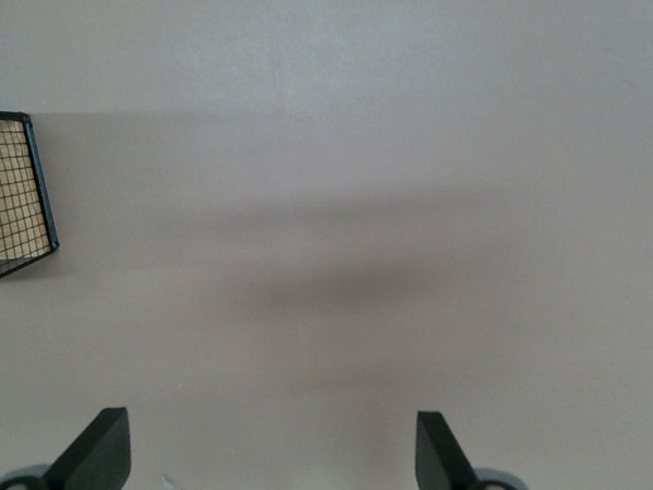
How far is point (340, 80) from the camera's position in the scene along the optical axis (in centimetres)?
52.1

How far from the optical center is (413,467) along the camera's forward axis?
2.100 feet

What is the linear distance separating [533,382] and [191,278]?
439mm

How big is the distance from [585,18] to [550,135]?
0.122m

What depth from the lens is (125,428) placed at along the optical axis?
0.145m

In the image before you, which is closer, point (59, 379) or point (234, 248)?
point (234, 248)

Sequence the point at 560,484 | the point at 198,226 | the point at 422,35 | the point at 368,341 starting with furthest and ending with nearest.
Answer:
the point at 560,484 > the point at 368,341 > the point at 198,226 > the point at 422,35

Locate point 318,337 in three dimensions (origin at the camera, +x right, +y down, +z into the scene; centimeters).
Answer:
(-0.9, 11.3, 59.4)

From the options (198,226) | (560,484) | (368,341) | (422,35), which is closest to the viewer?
(422,35)

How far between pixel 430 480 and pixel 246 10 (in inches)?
19.47

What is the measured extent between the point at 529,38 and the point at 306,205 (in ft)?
0.964

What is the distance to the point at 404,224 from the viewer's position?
56.1cm

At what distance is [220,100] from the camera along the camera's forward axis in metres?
0.525

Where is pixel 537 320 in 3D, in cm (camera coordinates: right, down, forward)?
(25.3, 9.0, 59.3)

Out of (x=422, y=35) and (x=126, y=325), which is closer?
(x=422, y=35)

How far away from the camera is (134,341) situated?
23.30 inches

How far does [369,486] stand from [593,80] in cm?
56.0

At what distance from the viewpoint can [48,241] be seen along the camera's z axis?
21.80 inches

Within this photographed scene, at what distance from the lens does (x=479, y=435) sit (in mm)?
630

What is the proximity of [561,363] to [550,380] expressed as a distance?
0.027 m

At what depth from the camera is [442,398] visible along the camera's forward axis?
2.022 ft

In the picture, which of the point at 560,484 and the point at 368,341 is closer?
the point at 368,341

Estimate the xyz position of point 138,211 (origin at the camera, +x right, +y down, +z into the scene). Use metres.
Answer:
(-0.216, -0.038, 0.553)
